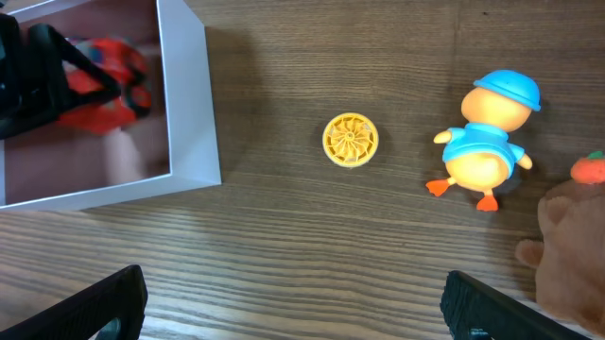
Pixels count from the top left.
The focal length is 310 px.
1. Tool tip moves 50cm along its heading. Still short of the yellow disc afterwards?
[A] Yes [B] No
B
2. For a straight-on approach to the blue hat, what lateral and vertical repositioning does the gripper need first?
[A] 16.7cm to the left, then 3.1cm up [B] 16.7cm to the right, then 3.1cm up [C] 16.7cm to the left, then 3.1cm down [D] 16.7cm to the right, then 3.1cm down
B
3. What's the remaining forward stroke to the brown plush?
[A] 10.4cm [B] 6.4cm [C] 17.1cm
A
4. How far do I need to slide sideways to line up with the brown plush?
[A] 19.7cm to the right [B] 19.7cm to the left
A
